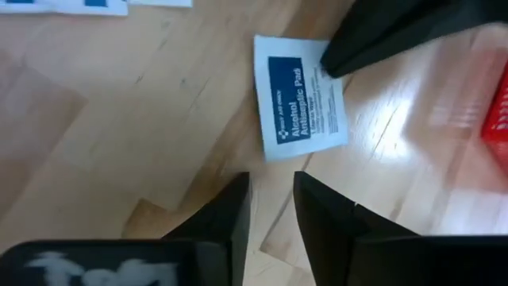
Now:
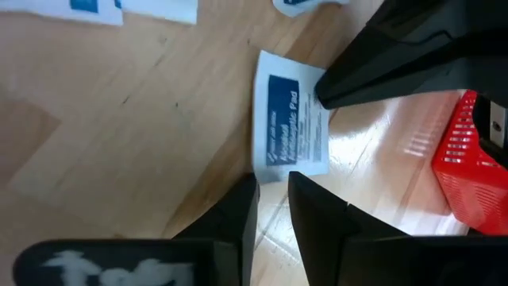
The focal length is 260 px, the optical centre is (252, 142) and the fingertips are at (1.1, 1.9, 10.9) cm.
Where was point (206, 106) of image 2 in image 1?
[211, 83]
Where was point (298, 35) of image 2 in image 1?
[296, 10]
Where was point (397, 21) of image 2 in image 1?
out of view
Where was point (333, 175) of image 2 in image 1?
[356, 147]
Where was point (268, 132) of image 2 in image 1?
[275, 111]
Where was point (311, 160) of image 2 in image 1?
[327, 132]
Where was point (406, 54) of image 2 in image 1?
[404, 3]
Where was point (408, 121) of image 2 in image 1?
[442, 85]
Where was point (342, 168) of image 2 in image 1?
[365, 140]
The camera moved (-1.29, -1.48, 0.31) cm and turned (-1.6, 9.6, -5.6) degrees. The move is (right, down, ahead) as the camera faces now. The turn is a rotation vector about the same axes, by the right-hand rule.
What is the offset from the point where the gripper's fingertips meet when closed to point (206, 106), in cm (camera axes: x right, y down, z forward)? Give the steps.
Same point in image 1: (211, 83)
Lens distortion: small
With the camera's turn undone = (211, 83) rotated by (1.6, -9.6, 5.6) degrees = (171, 67)
Disparity in y = 67 - 106 = -39 px
Pixels from centre = 67 - 142 = -75 px
Depth = (focal length × move down - pixels from centre × move ahead) / disparity = (260 × (-1.48) - (-75) × 0.31) / (-39) = (-384.8 - (-23.25)) / (-39) = -361.55 / (-39) = 9.3 cm
Right of the camera = (x - centre x) × depth / focal length = (206 - 252) × 9.3 / 260 = -1.6 cm
Down from the camera = (y - centre y) × depth / focal length = (106 - 142) × 9.3 / 260 = -1.3 cm
From the fingertips = (right, down, depth) - fingertips = (-1.6, -1.3, 9.3) - (1.1, 1.9, 10.9) = (-2.7, -3.2, -1.6) cm
Would the fingertips close on that exact spot? no
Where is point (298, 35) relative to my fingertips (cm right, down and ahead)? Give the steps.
Same point in image 1: (296, 10)
Lens distortion: small
With the camera's turn undone = (296, 10) rotated by (1.6, -9.6, 5.6) degrees = (265, 6)
Disparity in x = 265 - 298 = -33 px
Pixels from centre = 265 - 252 = 13 px
Depth = (focal length × move right - pixels from centre × move ahead) / disparity = (260 × (-1.29) - 13 × 0.31) / (-33) = (-335.4 - 4.03) / (-33) = -339.43 / (-33) = 10.3 cm
Right of the camera = (x - centre x) × depth / focal length = (298 - 252) × 10.3 / 260 = 1.8 cm
Down from the camera = (y - centre y) × depth / focal length = (35 - 142) × 10.3 / 260 = -4.2 cm
From the fingertips = (right, down, depth) - fingertips = (1.8, -4.2, 10.3) - (1.1, 1.9, 10.9) = (0.7, -6.1, -0.6) cm
Would the fingertips close on that exact spot? no
